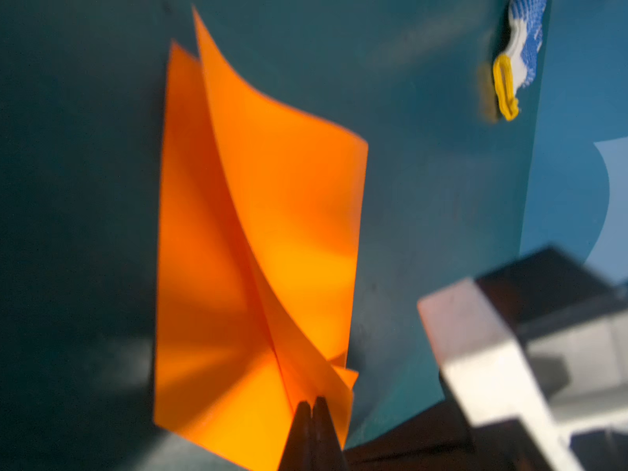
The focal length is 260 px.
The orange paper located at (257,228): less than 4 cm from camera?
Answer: No
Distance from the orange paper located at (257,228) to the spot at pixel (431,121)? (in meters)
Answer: 0.159 m
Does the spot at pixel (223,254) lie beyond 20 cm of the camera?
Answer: No
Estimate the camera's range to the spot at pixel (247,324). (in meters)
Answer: 0.103 m
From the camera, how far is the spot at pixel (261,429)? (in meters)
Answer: 0.110 m
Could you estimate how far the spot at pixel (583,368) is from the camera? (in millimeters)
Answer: 64 mm
